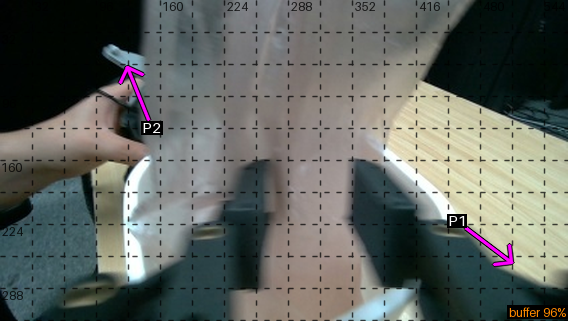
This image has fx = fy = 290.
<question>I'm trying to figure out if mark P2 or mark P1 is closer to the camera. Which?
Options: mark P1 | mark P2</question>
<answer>mark P2</answer>
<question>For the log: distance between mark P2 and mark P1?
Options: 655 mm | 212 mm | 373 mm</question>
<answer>373 mm</answer>
